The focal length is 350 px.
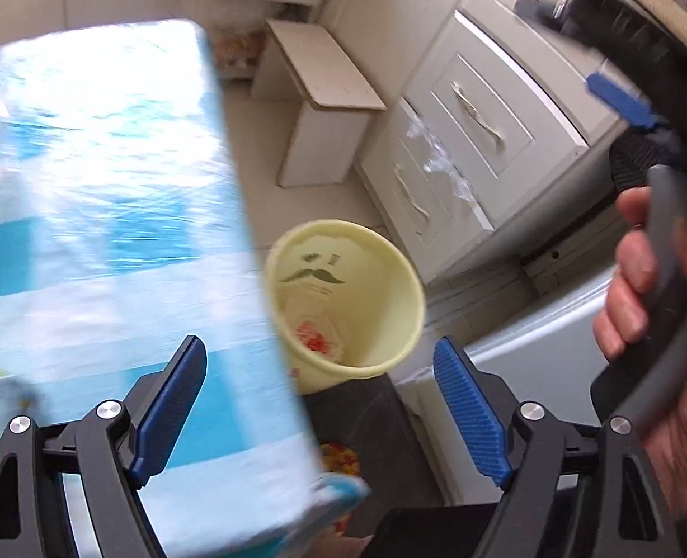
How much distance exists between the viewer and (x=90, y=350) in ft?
0.481

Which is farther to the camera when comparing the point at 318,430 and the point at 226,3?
the point at 226,3

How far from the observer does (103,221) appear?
0.587 feet

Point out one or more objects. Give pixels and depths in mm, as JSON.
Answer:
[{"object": "pale yellow bin", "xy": [348, 304], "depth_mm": 612}, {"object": "blue checked table", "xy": [67, 221], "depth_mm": 168}, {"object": "white appliance", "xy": [544, 365], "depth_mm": 362}]

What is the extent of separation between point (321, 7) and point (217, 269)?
0.927 metres

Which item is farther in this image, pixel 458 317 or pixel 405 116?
pixel 458 317

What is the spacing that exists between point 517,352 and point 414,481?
36.7 cm

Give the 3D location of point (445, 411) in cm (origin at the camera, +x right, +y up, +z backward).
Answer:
(17.3, -22.5, -53.4)

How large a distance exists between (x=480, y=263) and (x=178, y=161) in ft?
2.498

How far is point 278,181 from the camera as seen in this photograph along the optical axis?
2.549ft

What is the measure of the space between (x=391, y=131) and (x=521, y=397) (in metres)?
0.566

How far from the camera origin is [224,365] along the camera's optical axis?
174 mm

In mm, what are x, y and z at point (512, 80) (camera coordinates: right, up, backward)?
(269, 296, -420)

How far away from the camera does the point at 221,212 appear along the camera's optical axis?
0.702ft

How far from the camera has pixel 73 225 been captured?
0.554 feet

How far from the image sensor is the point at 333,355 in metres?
0.623

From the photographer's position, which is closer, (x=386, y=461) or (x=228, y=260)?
(x=228, y=260)

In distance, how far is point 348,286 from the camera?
0.588 m
